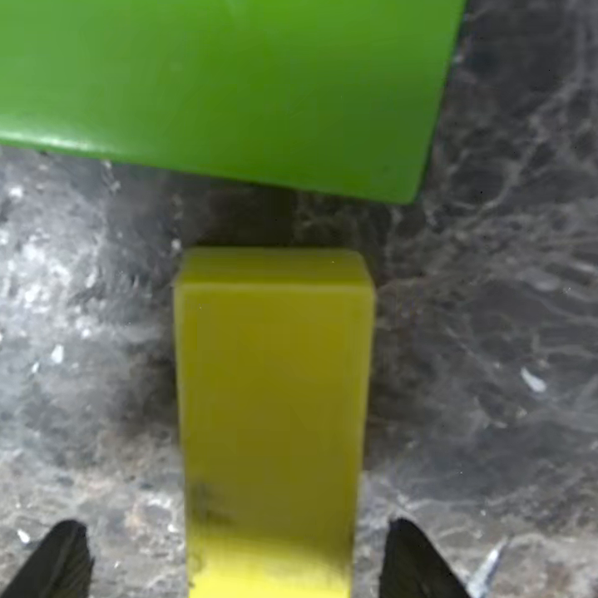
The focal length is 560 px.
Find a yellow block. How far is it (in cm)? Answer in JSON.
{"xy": [256, 537], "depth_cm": 8.7}
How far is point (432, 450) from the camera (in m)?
0.106
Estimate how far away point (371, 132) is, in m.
0.072
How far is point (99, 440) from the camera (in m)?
0.107
